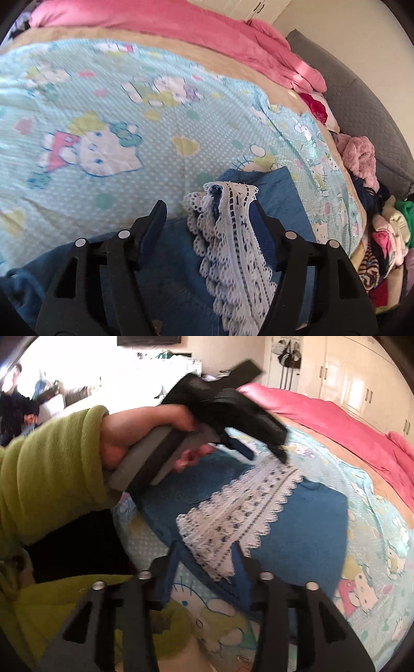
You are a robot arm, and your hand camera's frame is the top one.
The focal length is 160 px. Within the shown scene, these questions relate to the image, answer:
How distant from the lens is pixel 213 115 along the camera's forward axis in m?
0.241

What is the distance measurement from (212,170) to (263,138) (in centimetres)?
14.9

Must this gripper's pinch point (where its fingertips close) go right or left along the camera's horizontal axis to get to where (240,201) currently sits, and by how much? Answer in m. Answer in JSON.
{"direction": "right", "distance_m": 0.029}

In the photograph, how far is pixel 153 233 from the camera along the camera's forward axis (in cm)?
8.2

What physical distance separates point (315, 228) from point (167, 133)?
278 mm

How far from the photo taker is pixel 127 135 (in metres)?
0.157

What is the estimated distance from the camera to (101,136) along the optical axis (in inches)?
5.51

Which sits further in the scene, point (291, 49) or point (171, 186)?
point (291, 49)

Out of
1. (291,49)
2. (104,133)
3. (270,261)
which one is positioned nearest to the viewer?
(270,261)

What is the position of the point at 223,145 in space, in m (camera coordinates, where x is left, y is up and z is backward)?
(-0.023, 0.027, -0.217)

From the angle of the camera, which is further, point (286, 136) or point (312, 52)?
point (312, 52)

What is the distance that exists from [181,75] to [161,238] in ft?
0.901

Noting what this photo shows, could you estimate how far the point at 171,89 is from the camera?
0.230 m

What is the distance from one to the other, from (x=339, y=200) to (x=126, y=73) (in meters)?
0.590

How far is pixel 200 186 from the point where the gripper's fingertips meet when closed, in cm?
3.9

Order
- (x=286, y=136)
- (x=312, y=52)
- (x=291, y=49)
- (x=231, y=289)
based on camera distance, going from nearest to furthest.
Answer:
(x=231, y=289) < (x=286, y=136) < (x=312, y=52) < (x=291, y=49)

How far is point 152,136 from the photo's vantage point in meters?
0.172

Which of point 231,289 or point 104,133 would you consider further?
point 104,133

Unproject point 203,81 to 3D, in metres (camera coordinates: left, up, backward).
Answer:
(0.006, 0.166, -0.287)

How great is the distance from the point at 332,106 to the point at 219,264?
1.498m

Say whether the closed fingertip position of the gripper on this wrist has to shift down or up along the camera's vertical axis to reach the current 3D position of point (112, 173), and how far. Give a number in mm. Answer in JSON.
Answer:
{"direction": "up", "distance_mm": 27}

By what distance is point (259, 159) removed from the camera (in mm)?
235

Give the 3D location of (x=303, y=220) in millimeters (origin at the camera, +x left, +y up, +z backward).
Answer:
(-141, -81, -189)

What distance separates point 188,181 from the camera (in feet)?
0.536

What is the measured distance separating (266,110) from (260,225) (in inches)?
13.23

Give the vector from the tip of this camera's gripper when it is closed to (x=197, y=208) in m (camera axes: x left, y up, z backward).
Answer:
(0.007, -0.002, -0.001)

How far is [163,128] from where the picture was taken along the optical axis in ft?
0.606
